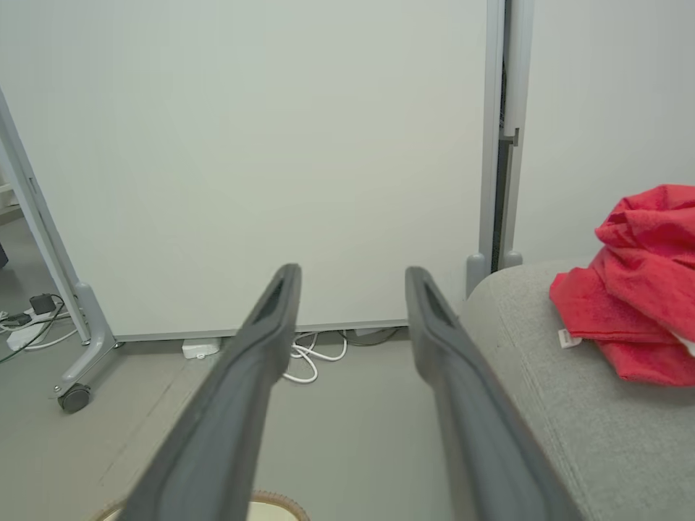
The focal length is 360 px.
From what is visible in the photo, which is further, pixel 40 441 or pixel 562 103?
pixel 40 441

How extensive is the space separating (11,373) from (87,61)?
0.903 metres

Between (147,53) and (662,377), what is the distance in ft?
2.873

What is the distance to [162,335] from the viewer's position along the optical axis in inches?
37.62

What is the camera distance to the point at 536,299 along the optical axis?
0.414 metres

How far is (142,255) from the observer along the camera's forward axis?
0.854 m

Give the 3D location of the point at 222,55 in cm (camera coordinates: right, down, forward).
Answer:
(-23.3, -38.2, 65.6)

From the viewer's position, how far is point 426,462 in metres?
0.626

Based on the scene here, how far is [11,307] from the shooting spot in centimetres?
146.2

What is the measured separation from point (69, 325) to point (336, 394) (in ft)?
3.332

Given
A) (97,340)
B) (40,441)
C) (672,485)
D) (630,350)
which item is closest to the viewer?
(672,485)

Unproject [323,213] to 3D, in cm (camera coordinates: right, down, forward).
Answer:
(-5.3, -10.3, 77.7)

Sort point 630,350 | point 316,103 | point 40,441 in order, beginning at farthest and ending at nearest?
1. point 40,441
2. point 316,103
3. point 630,350

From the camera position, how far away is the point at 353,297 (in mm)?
864

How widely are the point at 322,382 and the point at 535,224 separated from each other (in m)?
0.594

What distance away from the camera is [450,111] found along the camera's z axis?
26.43 inches

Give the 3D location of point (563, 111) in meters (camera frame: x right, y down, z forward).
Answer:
(0.408, -0.283, 0.653)

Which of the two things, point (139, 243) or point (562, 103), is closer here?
point (562, 103)

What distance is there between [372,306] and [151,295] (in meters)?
0.557

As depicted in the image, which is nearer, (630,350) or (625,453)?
(625,453)

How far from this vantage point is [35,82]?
699 mm

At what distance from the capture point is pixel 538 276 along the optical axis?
1.515 ft

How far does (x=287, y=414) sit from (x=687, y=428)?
67.9cm
